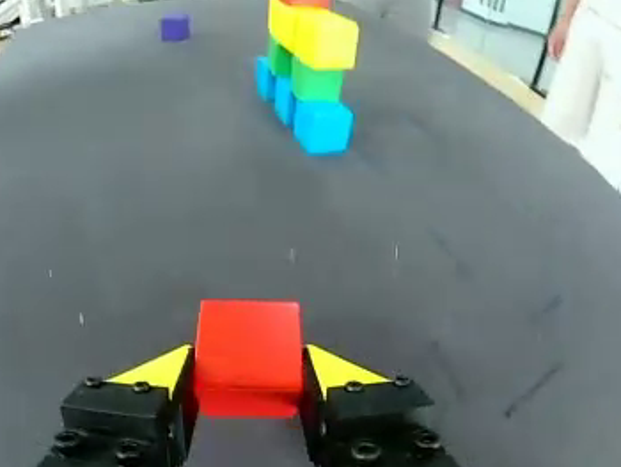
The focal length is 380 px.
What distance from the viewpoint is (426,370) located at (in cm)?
15.5

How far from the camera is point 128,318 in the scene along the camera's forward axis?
15.0 cm

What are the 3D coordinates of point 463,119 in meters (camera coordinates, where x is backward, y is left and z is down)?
(-0.346, -0.158, -0.111)

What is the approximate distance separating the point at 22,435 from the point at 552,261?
0.306m

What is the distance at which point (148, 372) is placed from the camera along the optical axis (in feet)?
0.273

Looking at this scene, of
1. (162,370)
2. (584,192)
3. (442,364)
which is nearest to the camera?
(162,370)

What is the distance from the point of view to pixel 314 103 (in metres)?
0.246

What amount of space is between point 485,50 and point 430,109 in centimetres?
396.4

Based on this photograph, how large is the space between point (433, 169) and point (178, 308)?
8.05 inches

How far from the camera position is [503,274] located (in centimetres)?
20.2

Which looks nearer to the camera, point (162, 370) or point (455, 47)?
point (162, 370)

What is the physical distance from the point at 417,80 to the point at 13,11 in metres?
3.326

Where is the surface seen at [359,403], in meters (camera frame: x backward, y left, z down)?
(-0.075, -0.011, 0.037)

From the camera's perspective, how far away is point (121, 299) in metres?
0.156

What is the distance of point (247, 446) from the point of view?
122 mm

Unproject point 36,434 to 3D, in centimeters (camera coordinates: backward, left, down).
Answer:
(-10.3, 10.4, 8.2)

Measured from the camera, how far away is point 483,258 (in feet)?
0.688

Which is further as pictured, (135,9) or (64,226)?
(135,9)

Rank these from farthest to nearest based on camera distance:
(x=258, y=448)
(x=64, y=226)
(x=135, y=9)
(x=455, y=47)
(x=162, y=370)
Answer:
(x=455, y=47) → (x=135, y=9) → (x=64, y=226) → (x=258, y=448) → (x=162, y=370)

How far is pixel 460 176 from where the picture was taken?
0.267 m

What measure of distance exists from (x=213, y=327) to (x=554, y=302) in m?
0.198

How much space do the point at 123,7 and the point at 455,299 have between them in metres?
0.731

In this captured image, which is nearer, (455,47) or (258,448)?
(258,448)
